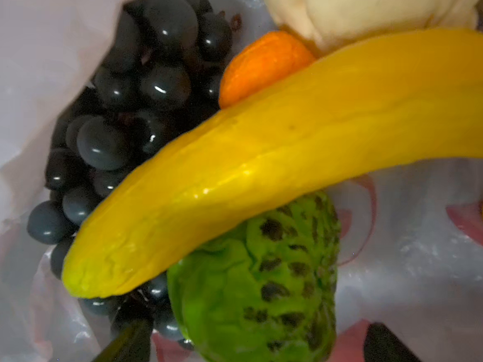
Suppose the wrist-camera picture is spun 180 degrees. Of the yellow banana or the orange tangerine located at (260, 60), which ends up closer to the image's top?
the yellow banana
If the gripper ignored the item closer to the image's bottom edge, which of the orange tangerine located at (260, 60) or the yellow banana would it pick?
the orange tangerine
